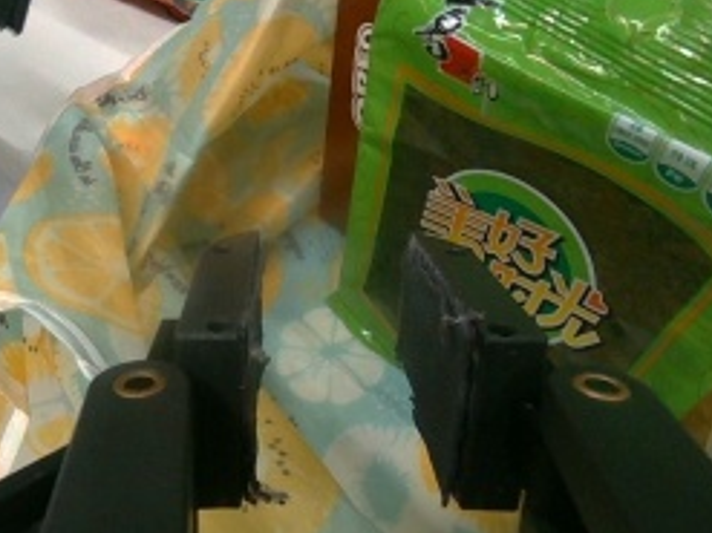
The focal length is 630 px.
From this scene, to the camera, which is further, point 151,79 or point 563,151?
point 151,79

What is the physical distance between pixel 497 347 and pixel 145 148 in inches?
5.96

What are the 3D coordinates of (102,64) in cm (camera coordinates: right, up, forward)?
(-14.1, 11.2, 33.1)

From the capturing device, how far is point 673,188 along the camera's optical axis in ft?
0.411

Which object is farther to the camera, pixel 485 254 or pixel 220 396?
pixel 485 254

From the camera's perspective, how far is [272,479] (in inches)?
5.34

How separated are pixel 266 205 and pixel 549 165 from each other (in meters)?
0.133

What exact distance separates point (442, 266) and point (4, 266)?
11.8 centimetres

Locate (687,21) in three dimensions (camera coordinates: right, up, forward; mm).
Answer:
(58, 44, 120)

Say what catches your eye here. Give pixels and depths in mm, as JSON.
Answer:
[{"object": "green packet", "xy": [583, 159], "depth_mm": 137}]

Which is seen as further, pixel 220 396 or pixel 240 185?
pixel 240 185

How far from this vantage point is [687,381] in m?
0.142

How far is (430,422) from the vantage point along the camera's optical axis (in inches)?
3.55

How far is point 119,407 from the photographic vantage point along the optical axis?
0.212 feet

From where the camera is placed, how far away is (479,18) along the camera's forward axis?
0.460 ft

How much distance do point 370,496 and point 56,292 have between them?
4.74 inches

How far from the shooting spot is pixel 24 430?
0.146 meters

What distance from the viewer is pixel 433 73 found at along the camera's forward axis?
15.3 cm
